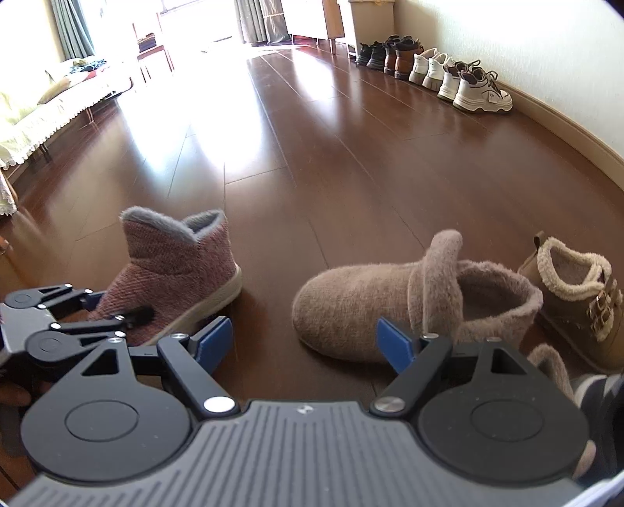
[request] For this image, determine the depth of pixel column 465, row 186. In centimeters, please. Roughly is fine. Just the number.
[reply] 48
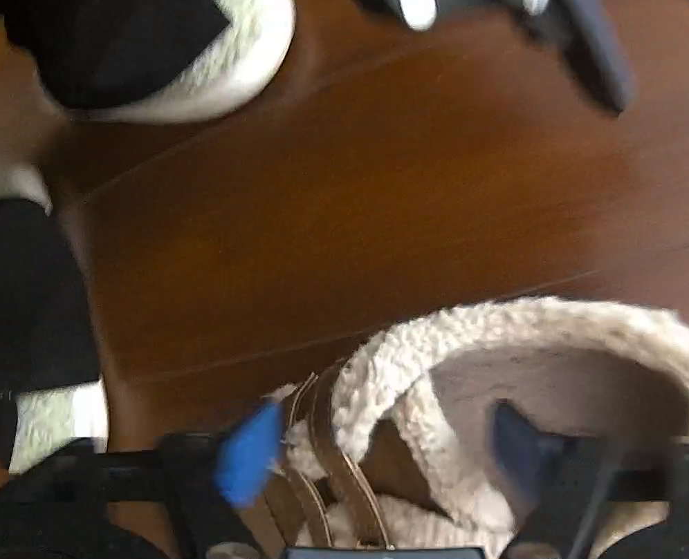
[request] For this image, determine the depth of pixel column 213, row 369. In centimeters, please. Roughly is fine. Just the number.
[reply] 30
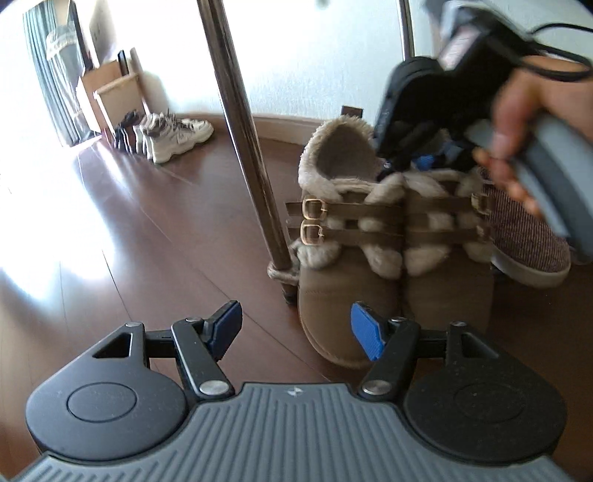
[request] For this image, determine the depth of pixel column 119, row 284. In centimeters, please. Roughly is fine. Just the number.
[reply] 45
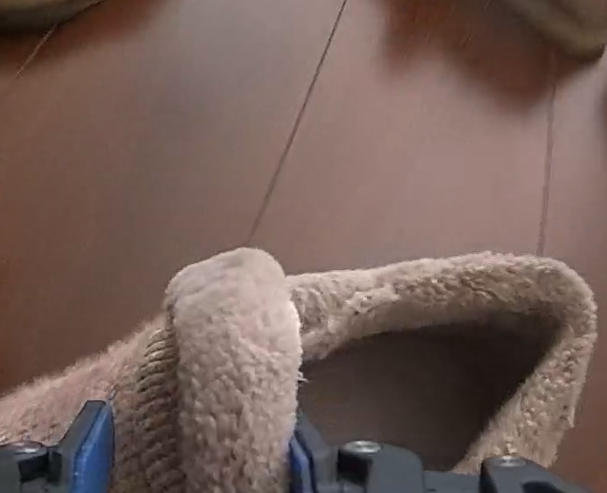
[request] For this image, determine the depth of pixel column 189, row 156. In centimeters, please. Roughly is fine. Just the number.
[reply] 31
